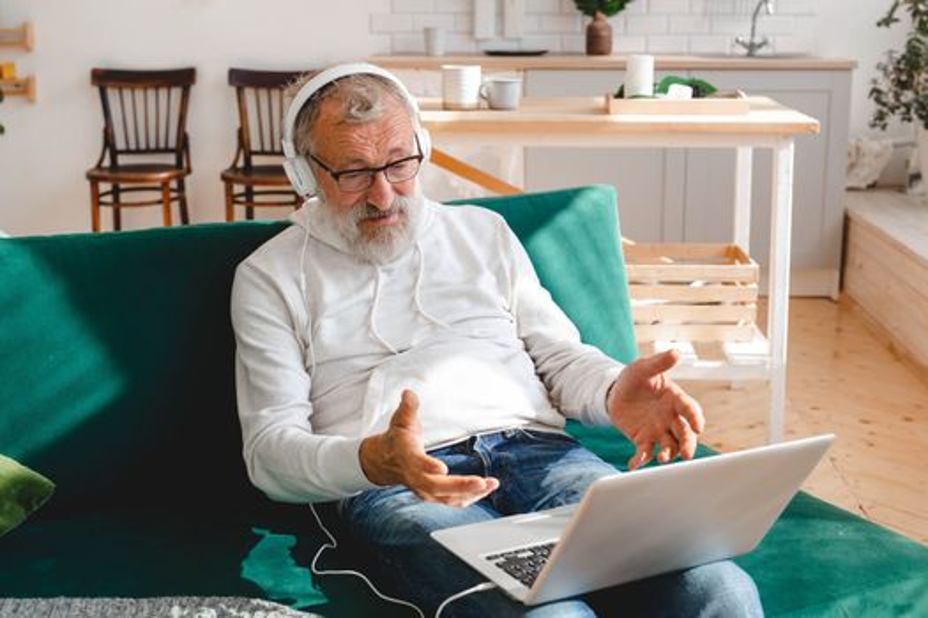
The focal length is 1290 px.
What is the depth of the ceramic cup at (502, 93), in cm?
350.8
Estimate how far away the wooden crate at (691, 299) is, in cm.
344.7
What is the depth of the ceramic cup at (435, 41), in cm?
573.0
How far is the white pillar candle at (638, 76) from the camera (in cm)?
349.8
